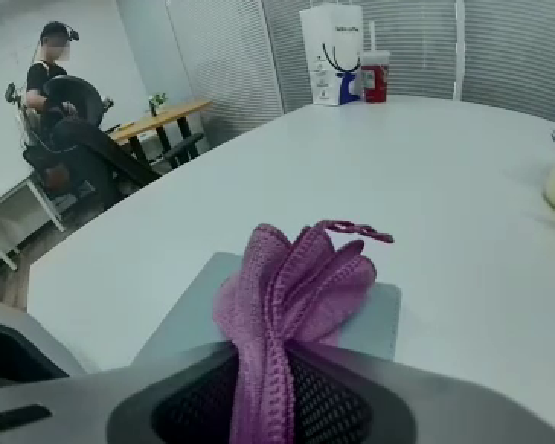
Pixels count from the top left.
does the camera sit more than 60 mm from the cloth at (x=293, y=276)
Yes or no?

Yes

the depth at the spot at pixel (x=410, y=299)?

140 mm

How much is the distance from the spot at pixel (x=113, y=45) to the cloth at (x=293, y=276)?

3681 mm

